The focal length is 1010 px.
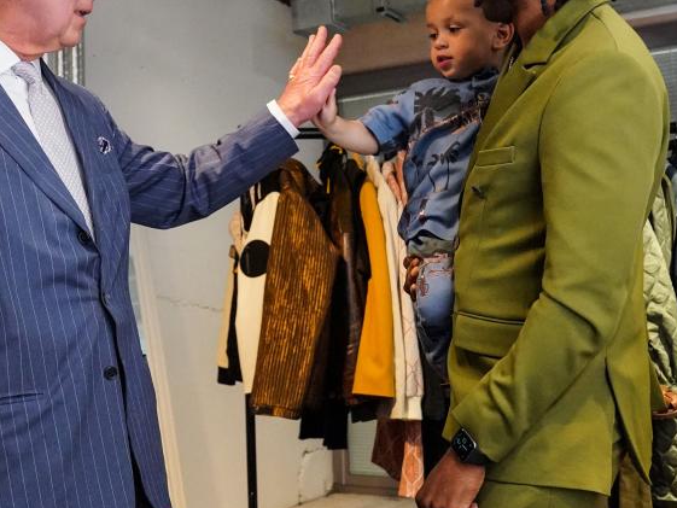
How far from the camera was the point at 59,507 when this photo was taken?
4.18 feet

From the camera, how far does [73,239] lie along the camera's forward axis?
1.35 meters

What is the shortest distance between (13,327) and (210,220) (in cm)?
355

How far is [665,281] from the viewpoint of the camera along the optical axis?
2823mm

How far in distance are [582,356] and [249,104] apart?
4107mm

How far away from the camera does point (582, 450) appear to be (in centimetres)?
130

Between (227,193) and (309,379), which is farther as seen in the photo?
(309,379)

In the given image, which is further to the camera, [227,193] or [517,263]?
[227,193]

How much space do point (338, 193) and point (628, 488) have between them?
1.15 metres

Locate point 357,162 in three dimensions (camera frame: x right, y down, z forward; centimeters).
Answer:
(6, -28, 310)

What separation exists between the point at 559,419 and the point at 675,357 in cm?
156

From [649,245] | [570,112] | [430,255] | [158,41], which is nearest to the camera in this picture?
[570,112]

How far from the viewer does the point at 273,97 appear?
5414 millimetres

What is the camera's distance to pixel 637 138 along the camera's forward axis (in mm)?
1296

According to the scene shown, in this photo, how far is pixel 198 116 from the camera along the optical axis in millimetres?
4795

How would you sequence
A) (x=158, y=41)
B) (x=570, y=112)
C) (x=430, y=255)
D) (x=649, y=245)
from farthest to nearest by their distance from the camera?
(x=158, y=41) → (x=649, y=245) → (x=430, y=255) → (x=570, y=112)

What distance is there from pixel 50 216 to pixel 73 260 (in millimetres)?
66

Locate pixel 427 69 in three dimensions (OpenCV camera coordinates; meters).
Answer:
(0.47, -0.98, 5.45)

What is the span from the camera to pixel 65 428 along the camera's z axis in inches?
50.8

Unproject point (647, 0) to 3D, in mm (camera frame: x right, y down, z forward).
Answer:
(1375, -1134, 4681)

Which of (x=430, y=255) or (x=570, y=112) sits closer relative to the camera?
(x=570, y=112)

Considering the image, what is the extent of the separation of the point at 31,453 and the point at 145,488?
20 centimetres

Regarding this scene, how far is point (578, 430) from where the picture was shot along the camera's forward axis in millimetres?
1312
